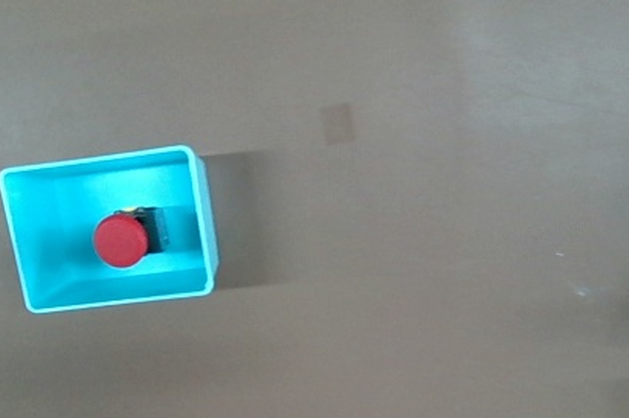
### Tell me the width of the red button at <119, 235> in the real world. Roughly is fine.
4 cm

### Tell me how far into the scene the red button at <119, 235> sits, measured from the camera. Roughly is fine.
42 cm

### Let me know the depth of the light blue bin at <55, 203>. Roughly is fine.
49 cm

